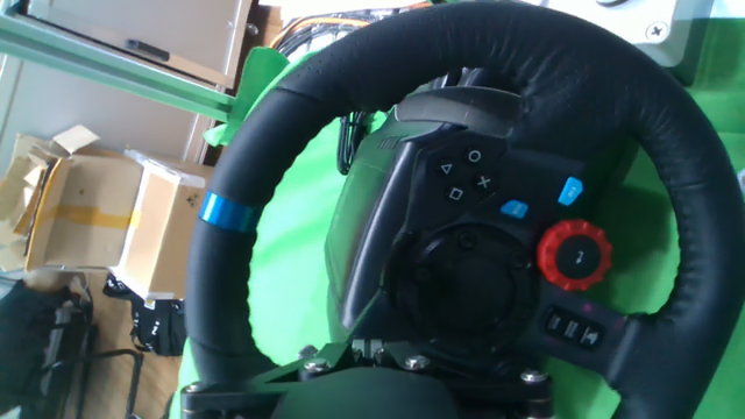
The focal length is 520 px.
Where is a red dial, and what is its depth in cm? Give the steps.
Position in the image: (575, 248)
Endpoints: (537, 255), (610, 255)
Size in the image = 610 - 537 = 73 px
Physical size ≈ 3.8 cm
Distance = focal length · physical size / size in the image = 520 · 3.8 / 73 = 27.1 cm
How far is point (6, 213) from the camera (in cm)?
162.9
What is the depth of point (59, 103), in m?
1.70
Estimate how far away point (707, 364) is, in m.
0.26
